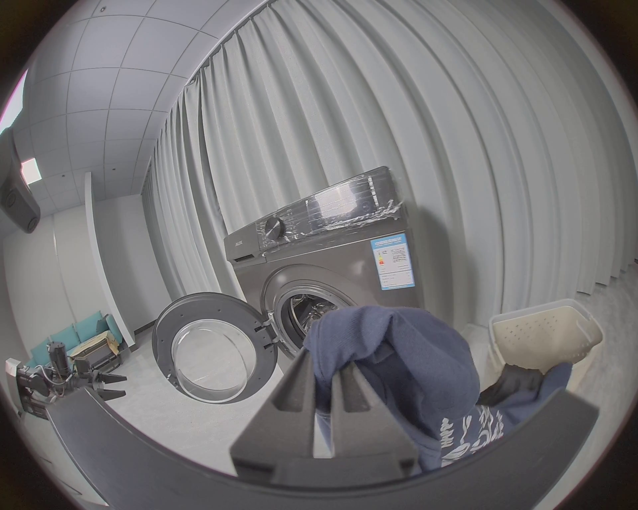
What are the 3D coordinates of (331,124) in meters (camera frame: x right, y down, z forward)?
(0.058, -0.669, 0.759)

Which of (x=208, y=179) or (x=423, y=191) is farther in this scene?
(x=208, y=179)

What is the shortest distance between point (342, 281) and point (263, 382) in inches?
20.67

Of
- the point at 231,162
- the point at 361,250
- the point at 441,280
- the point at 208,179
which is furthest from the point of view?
the point at 208,179

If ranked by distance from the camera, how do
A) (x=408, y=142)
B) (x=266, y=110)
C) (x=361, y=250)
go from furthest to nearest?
(x=266, y=110)
(x=408, y=142)
(x=361, y=250)

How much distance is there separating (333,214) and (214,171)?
1387 millimetres

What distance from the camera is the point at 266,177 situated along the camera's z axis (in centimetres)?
107.6

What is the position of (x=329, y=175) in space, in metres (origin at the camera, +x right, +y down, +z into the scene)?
(0.051, -0.433, 0.899)

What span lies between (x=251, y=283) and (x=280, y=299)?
0.440 ft

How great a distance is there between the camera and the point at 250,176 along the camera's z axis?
1.05m

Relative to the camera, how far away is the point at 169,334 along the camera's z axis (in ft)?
1.39

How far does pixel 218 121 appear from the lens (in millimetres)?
1063

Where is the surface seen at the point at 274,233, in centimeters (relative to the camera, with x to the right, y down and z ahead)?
(-11.3, -5.2, 42.4)

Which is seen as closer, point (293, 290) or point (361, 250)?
point (361, 250)

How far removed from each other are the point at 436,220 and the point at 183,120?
2.29 metres

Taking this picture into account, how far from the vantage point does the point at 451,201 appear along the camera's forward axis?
650mm

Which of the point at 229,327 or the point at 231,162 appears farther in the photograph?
the point at 231,162

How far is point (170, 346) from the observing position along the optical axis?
42.2cm

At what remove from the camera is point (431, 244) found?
0.76m

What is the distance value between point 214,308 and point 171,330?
0.578 ft

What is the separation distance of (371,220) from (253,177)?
1.03 metres

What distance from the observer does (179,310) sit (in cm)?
44.3

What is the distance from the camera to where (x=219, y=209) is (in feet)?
4.28
